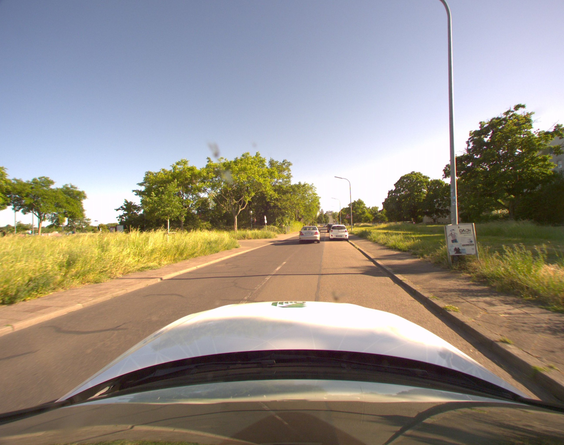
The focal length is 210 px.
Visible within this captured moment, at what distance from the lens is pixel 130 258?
784 cm

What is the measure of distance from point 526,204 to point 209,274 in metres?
41.0

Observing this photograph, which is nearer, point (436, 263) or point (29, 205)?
point (436, 263)

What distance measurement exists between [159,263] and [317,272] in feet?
21.8

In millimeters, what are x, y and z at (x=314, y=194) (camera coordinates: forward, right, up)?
(58548, 7967, 7415)

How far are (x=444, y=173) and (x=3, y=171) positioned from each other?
47195 millimetres

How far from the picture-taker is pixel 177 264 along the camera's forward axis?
9.46 meters

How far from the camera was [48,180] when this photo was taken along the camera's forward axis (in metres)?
26.7

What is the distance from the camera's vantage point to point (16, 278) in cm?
489

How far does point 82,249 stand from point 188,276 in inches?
140

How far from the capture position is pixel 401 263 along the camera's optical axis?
7.49 metres

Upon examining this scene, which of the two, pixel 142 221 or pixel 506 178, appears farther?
pixel 142 221

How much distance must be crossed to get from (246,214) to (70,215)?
2323cm

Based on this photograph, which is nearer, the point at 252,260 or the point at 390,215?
the point at 252,260

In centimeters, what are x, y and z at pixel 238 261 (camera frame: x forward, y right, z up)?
(983, -219, -185)

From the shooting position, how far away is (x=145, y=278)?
6803 millimetres

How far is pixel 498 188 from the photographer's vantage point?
1990cm

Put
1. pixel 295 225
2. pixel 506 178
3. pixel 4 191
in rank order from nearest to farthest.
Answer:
1. pixel 506 178
2. pixel 4 191
3. pixel 295 225

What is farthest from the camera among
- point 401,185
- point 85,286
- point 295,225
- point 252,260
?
point 401,185

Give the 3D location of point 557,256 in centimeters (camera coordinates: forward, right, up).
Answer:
(681, 877, -111)

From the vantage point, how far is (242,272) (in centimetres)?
730

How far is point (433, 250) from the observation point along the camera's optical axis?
9529 mm

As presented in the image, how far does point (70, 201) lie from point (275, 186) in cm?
2885
